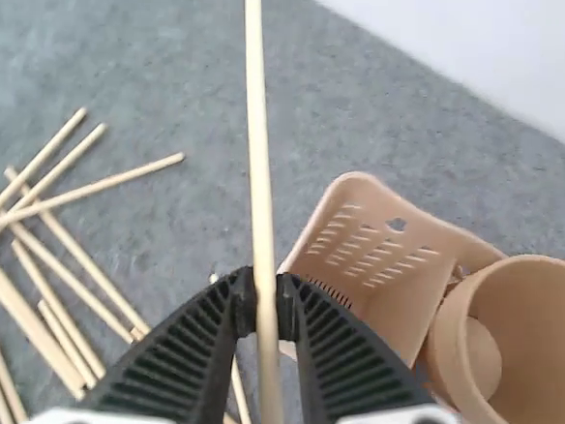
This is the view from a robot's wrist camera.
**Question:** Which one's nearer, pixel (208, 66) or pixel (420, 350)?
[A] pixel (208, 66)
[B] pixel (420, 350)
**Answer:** [B] pixel (420, 350)

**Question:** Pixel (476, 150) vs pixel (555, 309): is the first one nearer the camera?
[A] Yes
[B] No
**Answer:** [B] No

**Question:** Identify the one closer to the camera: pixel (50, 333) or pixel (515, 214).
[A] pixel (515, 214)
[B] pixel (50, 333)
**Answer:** [B] pixel (50, 333)

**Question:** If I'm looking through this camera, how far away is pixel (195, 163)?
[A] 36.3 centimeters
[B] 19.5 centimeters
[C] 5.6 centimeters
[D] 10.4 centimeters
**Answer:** [A] 36.3 centimeters

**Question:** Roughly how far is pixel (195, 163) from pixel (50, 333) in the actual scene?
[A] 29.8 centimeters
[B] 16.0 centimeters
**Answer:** [B] 16.0 centimeters

